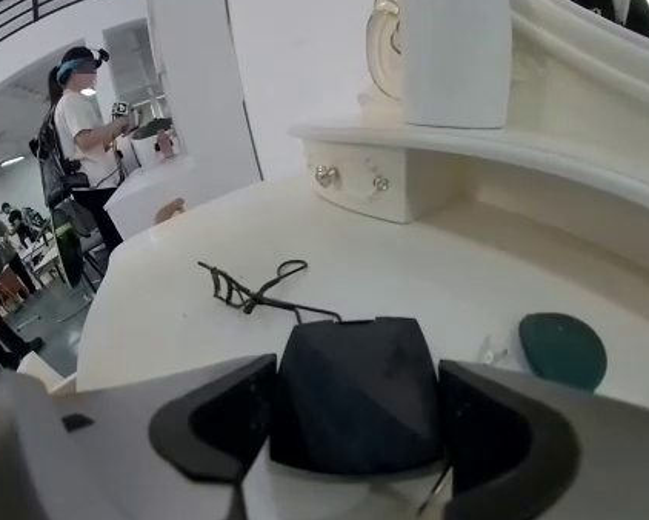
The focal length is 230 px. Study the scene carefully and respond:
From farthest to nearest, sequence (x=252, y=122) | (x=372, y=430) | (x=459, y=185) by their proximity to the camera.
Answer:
(x=252, y=122)
(x=459, y=185)
(x=372, y=430)

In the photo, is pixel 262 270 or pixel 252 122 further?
pixel 252 122

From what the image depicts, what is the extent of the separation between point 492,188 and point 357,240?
164 mm

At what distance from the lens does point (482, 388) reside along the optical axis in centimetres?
6.7

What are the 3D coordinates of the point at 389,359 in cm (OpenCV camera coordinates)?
(2.9, 4.7, 10.1)

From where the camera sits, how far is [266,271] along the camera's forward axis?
0.19 metres

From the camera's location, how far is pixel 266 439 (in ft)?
0.32

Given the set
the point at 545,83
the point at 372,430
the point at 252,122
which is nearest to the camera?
the point at 372,430

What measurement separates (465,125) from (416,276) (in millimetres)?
118

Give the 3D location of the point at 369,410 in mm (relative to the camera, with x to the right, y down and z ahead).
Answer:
(18, 65, 90)

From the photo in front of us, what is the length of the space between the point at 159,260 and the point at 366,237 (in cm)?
23.4

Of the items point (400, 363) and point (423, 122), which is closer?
point (400, 363)

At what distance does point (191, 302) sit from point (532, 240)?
0.977ft

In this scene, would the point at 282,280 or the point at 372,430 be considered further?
the point at 282,280

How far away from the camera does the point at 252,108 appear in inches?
29.13

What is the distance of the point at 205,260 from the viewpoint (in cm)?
22.6

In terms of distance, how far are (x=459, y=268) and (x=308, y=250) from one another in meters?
0.13

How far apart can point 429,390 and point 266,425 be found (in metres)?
0.08

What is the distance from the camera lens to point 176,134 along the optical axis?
4.162ft

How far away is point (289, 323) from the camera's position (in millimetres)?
145

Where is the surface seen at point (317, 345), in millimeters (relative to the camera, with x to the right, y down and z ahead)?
(-4, 43, 114)

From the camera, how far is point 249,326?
0.15 m

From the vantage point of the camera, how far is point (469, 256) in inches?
6.37
